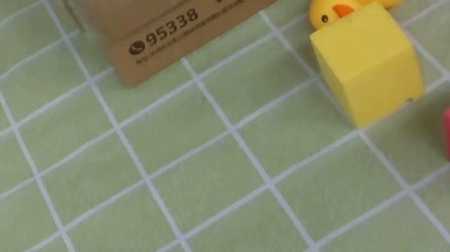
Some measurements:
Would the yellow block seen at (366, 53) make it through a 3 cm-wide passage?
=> No.
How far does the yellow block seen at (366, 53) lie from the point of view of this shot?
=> Close to 41.7 cm.
